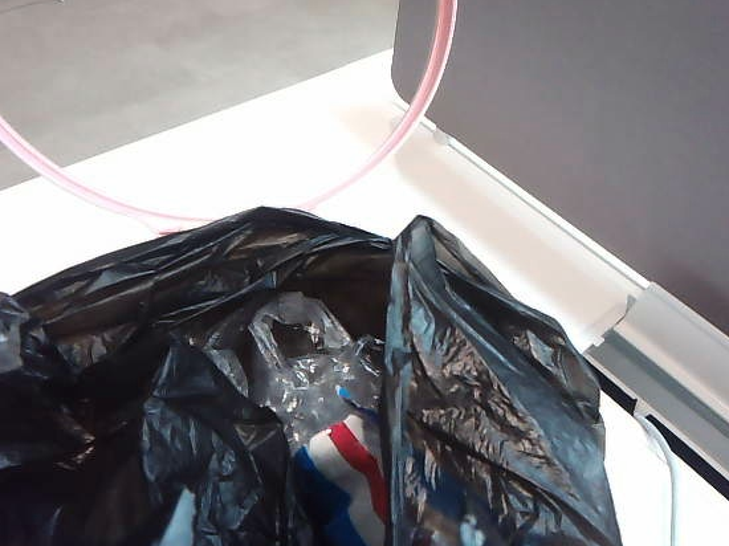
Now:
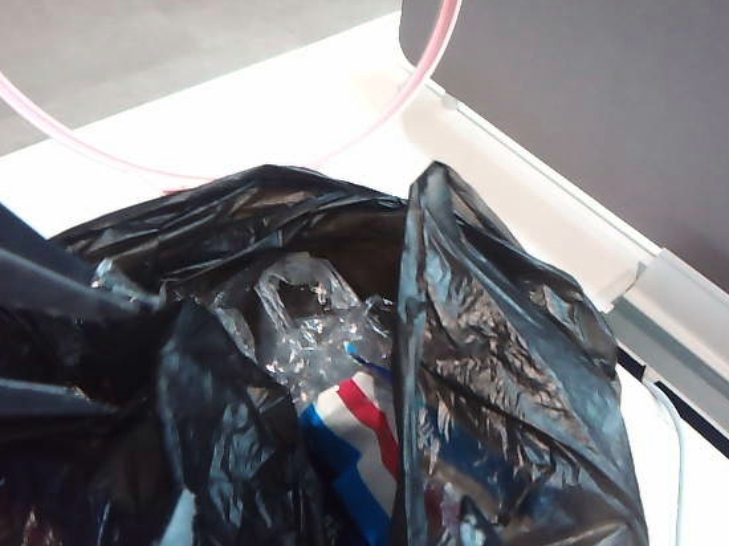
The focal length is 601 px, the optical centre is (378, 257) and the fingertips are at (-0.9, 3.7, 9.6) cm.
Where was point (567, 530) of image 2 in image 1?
out of view
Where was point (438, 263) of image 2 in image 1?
[422, 314]
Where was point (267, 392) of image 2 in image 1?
[258, 437]
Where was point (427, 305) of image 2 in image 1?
[412, 356]
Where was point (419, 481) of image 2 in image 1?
[406, 532]
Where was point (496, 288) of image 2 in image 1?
[479, 337]
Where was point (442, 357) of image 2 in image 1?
[427, 406]
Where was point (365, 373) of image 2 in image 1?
[356, 415]
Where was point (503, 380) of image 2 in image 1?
[486, 428]
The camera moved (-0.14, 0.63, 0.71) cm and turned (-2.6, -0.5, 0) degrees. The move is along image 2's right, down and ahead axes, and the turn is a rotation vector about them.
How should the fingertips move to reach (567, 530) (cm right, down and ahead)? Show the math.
In image 1: out of view, so can't triangulate
Estimated depth ≈ 14.2 cm
Right of the camera = (x - centre x) * depth / focal length = (567 - 378) * 14.2 / 601 = 4.5 cm
Down from the camera = (y - centre y) * depth / focal length = (530 - 257) * 14.2 / 601 = 6.5 cm
Offset = (right, down, depth) - fingertips = (4.5, 6.5, 14.2) - (-0.9, 3.7, 9.6) = (5.4, 2.8, 4.6) cm
Between the fingers? no
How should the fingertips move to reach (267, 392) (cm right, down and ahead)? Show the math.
In image 1: (258, 437)
Lens distortion: small
With the camera's turn undone = (258, 437) rotated by (2.6, 0.5, 0) degrees = (265, 407)
Disparity in y = 407 - 392 = 15 px
Pixels from centre = 407 - 257 = 150 px
Depth = (focal length * move down - pixels from centre * move ahead) / disparity = (601 * 0.63 - 150 * 0.71) / 15 = (378.63 - 106.5) / 15 = 272.13 / 15 = 18.1 cm
Right of the camera = (x - centre x) * depth / focal length = (267 - 378) * 18.1 / 601 = -3.3 cm
Down from the camera = (y - centre y) * depth / focal length = (392 - 257) * 18.1 / 601 = 4.1 cm
Offset = (right, down, depth) - fingertips = (-3.3, 4.1, 18.1) - (-0.9, 3.7, 9.6) = (-2.4, 0.4, 8.5) cm
Between the fingers? no
